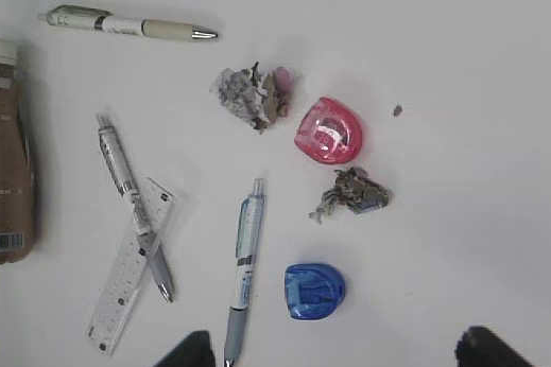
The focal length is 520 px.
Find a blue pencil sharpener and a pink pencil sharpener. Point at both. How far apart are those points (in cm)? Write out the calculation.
Blue pencil sharpener: pixel (313, 285), depth ≈ 34.8 cm
Pink pencil sharpener: pixel (328, 137), depth ≈ 32.8 cm
Difference across the image ≈ 9.6 cm
Depth difference = 34.8 − 32.8 = 2.0 cm
Distance = √(difference across the image² + depth difference²) = √(9.6² + 2.0²) = 9.8 cm
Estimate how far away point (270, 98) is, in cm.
32.7
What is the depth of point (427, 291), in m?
0.342
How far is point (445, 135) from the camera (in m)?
0.322
